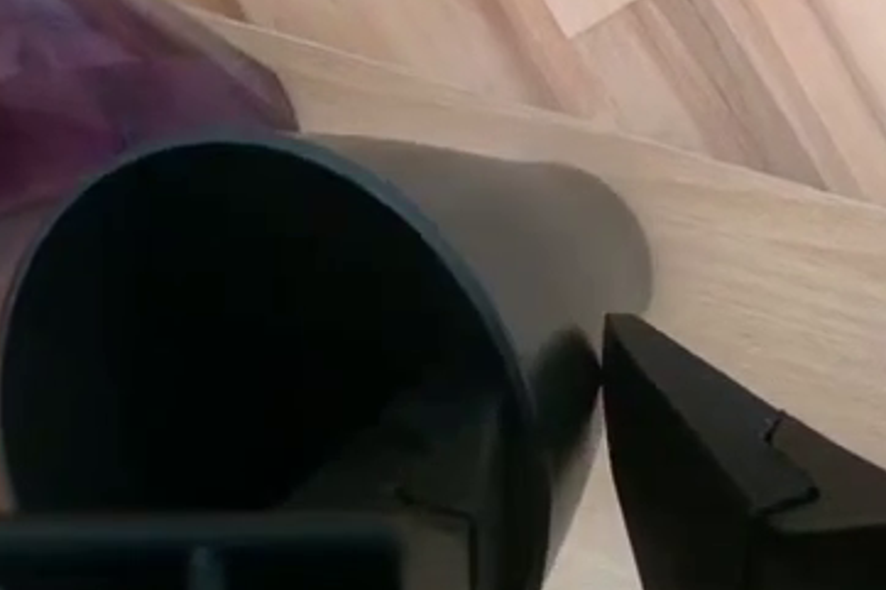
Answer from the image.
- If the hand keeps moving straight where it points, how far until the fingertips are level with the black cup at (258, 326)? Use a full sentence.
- The remaining forward travel before the fingers are even with the black cup at (258, 326) is 0.026 meters.
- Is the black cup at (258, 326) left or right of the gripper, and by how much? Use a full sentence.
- To be in line with the black cup at (258, 326), the fingertips should slide 0.052 meters to the left.
